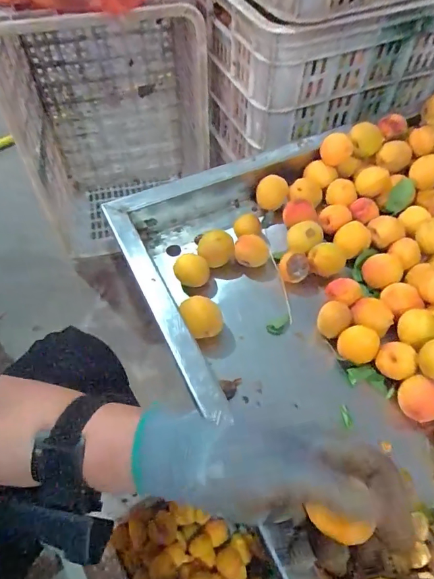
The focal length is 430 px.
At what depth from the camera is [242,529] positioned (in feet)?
2.24

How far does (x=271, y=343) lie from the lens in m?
0.47

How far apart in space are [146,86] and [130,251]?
621 mm

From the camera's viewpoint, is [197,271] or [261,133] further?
[261,133]

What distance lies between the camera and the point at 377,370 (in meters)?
0.44

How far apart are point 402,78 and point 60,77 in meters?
0.65

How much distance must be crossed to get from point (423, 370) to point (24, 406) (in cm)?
35.9

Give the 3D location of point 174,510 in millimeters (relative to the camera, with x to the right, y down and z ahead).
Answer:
(-69, 356, 675)

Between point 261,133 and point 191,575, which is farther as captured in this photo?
point 261,133

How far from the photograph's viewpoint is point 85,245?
3.296 ft

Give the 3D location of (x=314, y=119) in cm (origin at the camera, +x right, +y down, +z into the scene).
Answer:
(16.5, -28.8, 74.0)

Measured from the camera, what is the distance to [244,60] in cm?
67.9

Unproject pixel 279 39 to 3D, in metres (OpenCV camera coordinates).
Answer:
(0.084, -0.337, 0.590)

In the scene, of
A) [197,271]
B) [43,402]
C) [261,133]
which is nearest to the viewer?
[43,402]

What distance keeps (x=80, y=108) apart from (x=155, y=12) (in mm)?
349

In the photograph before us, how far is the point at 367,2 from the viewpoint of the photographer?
24.68 inches

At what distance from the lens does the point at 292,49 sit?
1.993ft

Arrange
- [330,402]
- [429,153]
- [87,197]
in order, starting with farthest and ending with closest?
[87,197] → [429,153] → [330,402]

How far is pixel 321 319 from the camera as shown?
18.70 inches

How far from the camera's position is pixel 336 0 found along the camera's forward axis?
60.4 cm

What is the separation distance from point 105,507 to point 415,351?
46.4 centimetres

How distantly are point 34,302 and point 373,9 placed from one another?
2.896 feet
